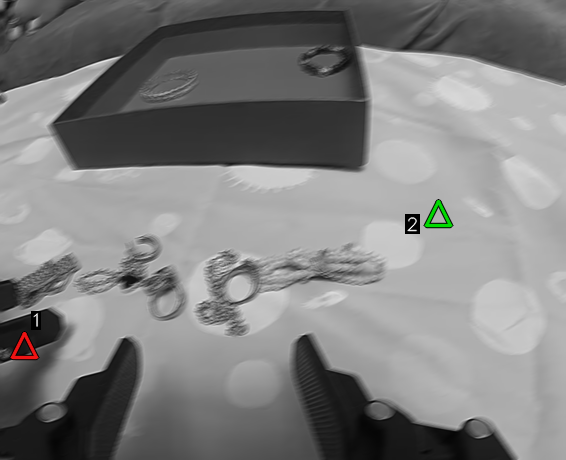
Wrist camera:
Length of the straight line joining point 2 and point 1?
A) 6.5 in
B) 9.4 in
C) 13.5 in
B

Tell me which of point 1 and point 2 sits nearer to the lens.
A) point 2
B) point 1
B

